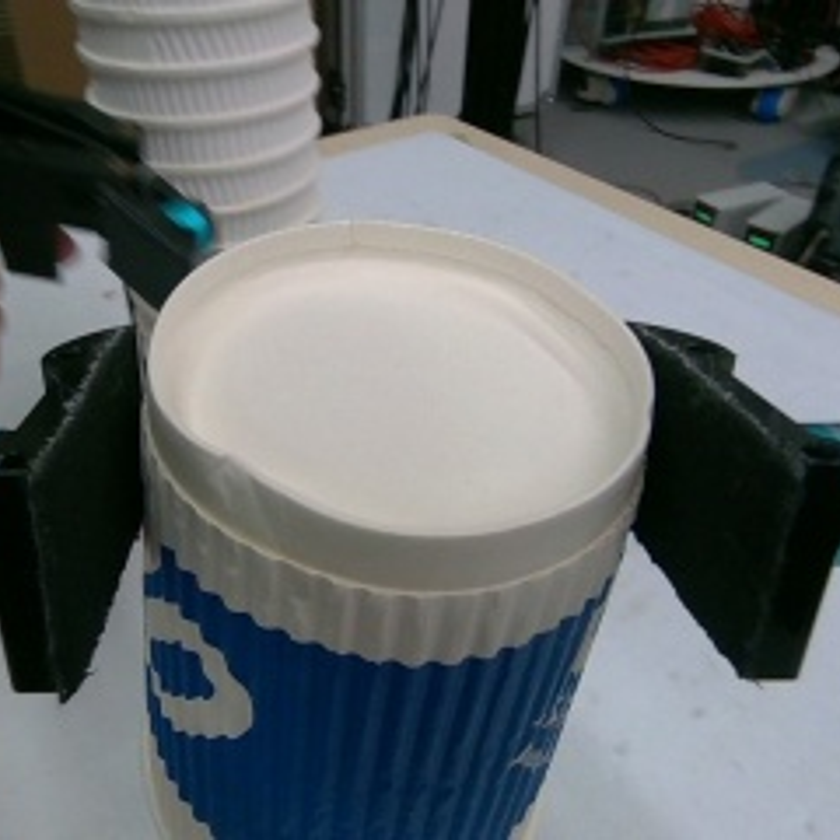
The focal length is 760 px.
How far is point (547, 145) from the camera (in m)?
2.546
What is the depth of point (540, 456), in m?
0.080
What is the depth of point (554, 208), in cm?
58.2
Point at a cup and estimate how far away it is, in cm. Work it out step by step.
Pixel: (397, 407)
Edges: (148, 530), (624, 530)
Span in pixels = 624 − 148 = 476 px
Real span ≈ 5.3 cm
Depth = focal length × real span / span in pixels = 760 × 5.3 / 476 = 8.5 cm
